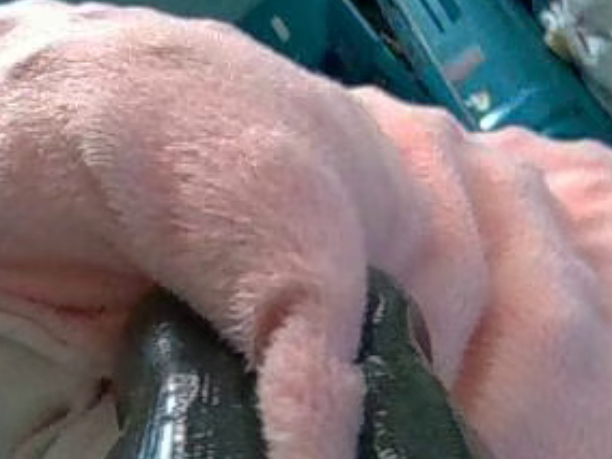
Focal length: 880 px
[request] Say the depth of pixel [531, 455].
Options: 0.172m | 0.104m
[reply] 0.104m
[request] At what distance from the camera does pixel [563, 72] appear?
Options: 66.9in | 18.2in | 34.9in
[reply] 34.9in
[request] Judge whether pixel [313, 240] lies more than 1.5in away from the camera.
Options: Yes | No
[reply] Yes
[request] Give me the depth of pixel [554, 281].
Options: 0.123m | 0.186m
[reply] 0.123m
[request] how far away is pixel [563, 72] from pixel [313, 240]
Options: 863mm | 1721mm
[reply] 863mm
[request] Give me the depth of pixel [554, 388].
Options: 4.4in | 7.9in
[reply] 4.4in
